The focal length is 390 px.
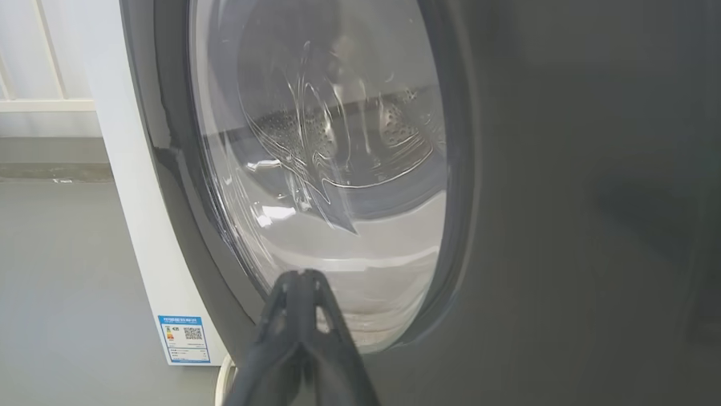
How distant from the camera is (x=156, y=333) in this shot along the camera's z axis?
669 millimetres

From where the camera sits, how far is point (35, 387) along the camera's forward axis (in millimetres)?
552

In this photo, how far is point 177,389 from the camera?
1.913ft

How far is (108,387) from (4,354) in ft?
0.71

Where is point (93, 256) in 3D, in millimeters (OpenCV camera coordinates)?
(-605, 122, 836)

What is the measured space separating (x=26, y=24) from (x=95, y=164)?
1.377ft

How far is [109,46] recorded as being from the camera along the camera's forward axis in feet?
1.23

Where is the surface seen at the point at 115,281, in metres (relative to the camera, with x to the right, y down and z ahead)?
(-0.510, 0.164, 0.774)

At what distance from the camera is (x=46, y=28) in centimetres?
99.6

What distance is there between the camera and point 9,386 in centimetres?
54.6

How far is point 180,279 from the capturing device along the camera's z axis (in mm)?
523

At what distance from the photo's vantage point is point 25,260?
0.80 metres

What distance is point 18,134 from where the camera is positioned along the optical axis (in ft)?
3.81

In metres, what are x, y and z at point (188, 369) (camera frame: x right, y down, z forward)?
(-0.280, 0.273, 0.616)
